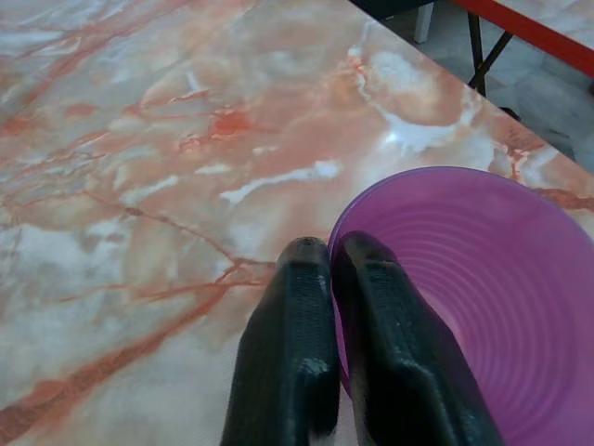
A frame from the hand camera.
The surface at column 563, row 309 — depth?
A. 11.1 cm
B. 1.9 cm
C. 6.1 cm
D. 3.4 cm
A. 11.1 cm
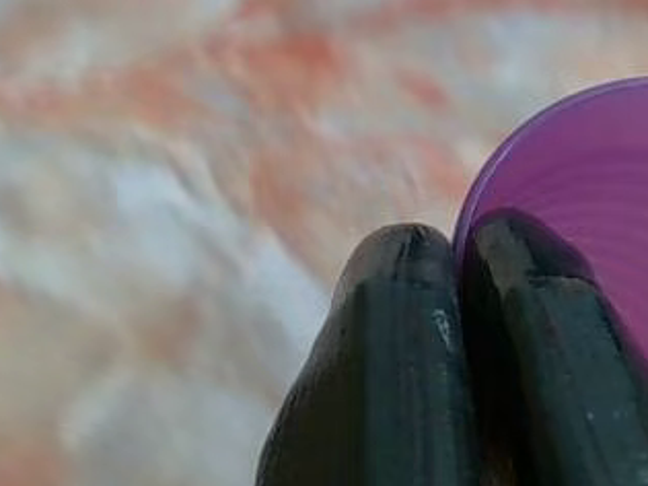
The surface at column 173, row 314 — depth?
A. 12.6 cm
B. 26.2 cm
B. 26.2 cm
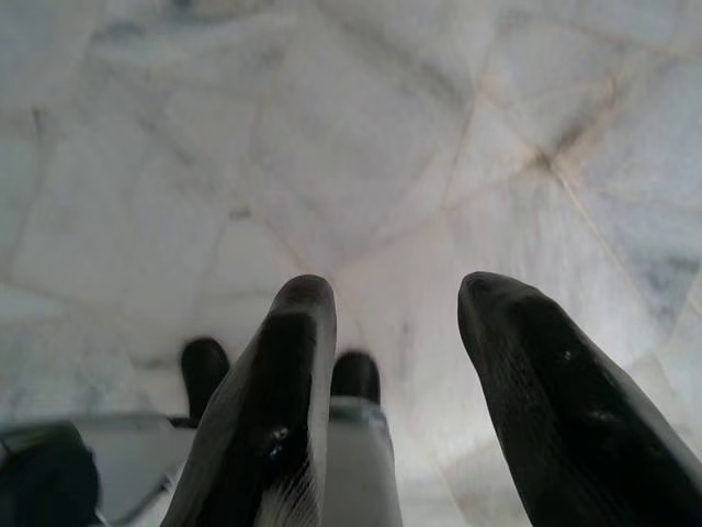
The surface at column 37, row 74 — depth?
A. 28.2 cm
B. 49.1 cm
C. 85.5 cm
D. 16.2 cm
C. 85.5 cm
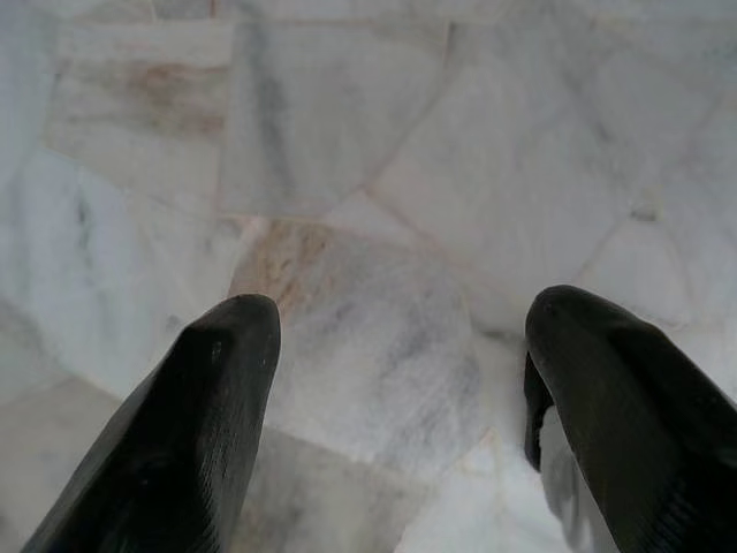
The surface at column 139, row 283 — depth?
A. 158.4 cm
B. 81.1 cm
B. 81.1 cm
